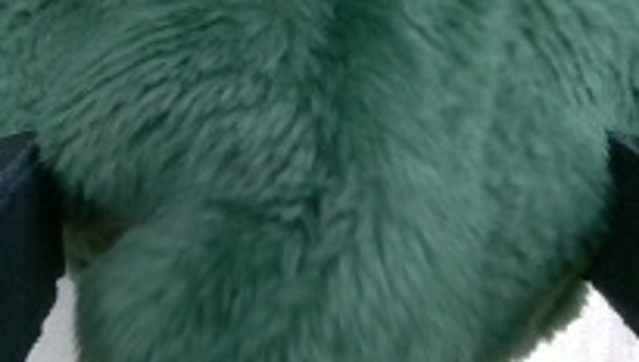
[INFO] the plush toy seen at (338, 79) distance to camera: 0.07 metres
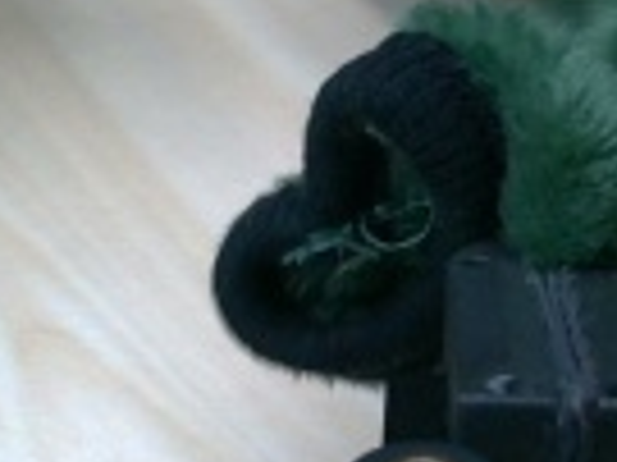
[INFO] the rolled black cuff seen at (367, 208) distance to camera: 0.11 metres
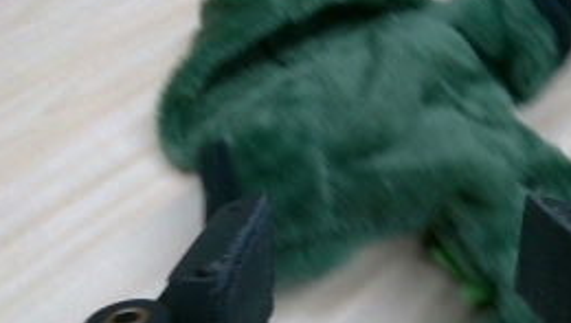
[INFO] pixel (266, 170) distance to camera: 0.16 metres
